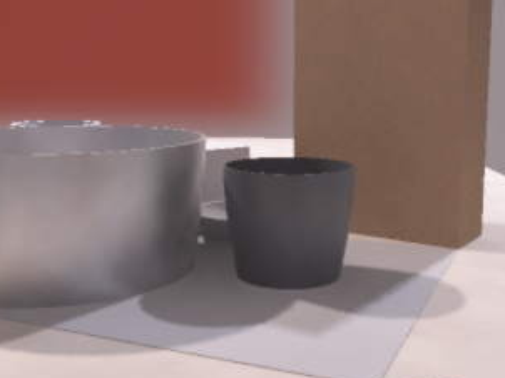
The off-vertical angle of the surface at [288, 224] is 6°.
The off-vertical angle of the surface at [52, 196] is 4°.
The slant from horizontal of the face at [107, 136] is 87°.
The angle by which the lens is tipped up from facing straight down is 80°.
